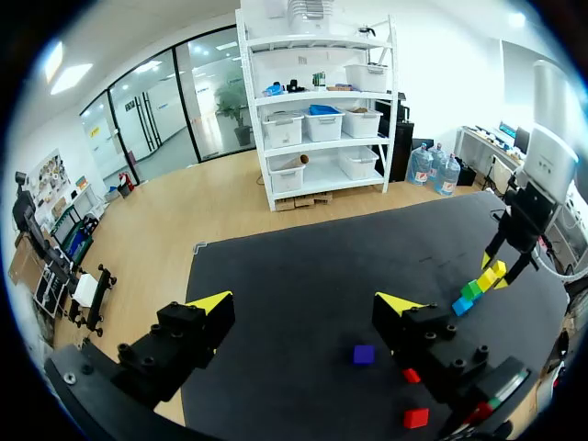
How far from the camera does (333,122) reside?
4.220ft

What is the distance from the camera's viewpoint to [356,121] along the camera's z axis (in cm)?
132.3

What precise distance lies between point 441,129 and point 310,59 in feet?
6.379

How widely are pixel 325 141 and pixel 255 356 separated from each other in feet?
4.766

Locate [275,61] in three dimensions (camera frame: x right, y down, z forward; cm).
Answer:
(-24.3, -143.3, 123.3)

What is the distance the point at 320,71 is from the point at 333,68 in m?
0.137

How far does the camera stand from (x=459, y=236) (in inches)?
16.12

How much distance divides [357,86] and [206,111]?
7.594 feet

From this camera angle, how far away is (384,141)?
1.465m

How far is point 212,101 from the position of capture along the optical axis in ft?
7.319

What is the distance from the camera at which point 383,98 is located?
46.15 inches

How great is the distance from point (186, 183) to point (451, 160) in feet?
10.997

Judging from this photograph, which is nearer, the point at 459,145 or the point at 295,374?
the point at 295,374

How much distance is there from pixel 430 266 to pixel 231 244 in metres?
0.472

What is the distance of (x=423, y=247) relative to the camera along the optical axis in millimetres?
401

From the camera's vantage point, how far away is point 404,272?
14.14 inches

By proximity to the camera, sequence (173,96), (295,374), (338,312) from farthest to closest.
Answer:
(173,96) > (338,312) > (295,374)

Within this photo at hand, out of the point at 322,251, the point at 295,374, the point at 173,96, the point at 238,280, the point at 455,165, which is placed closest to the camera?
the point at 295,374

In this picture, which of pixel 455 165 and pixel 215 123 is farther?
pixel 215 123

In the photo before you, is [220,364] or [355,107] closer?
[220,364]

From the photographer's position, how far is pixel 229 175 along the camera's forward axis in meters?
2.345

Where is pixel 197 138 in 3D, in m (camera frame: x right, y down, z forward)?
(-1.690, -1.390, 2.565)

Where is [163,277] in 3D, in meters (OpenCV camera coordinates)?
(-1.134, 0.426, 1.227)
